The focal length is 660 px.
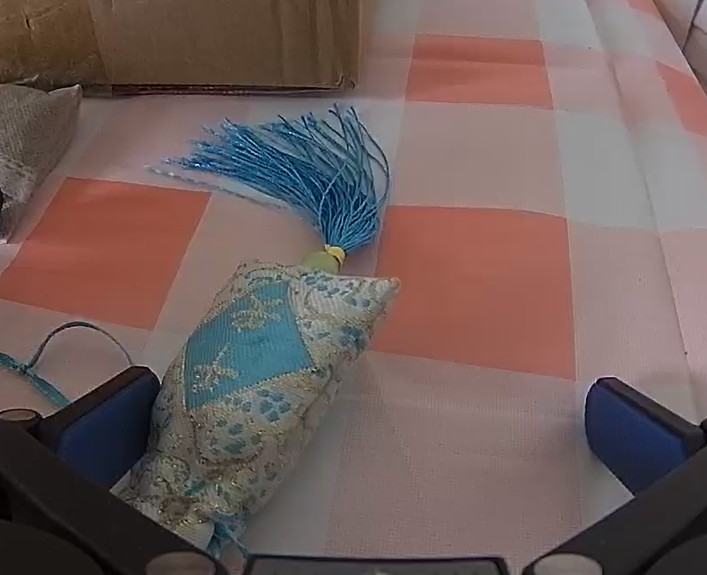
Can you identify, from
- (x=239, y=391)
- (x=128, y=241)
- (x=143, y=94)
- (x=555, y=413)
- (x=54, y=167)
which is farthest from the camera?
(x=143, y=94)

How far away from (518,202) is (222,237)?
8.9 centimetres

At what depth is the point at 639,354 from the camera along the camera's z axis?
0.518 ft

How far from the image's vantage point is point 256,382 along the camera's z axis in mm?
126

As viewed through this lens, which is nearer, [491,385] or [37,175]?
[491,385]

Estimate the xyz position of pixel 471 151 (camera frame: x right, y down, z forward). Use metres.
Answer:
(0.039, -0.044, 0.210)

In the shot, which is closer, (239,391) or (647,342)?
(239,391)

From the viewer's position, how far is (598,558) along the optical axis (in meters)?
0.065

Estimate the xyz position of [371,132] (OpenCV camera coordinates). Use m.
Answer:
(0.006, -0.052, 0.218)

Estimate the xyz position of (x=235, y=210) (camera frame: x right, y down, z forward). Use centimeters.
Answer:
(-3.6, -2.3, 19.7)

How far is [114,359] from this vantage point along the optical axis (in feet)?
0.522

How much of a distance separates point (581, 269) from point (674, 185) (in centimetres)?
5.7

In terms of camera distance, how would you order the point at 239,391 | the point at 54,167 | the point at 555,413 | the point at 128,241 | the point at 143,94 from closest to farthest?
the point at 239,391 < the point at 555,413 < the point at 128,241 < the point at 54,167 < the point at 143,94

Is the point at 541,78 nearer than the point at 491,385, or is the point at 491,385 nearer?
the point at 491,385

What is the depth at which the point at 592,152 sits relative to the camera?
0.211 meters

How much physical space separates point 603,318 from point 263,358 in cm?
9.1

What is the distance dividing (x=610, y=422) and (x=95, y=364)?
0.123 m

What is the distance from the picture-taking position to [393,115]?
0.734ft

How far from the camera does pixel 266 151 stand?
8.31 inches

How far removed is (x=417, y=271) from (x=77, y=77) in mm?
154

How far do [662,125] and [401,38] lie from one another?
11.4cm

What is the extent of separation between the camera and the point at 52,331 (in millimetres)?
164

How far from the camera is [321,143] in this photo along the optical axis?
21.5 centimetres
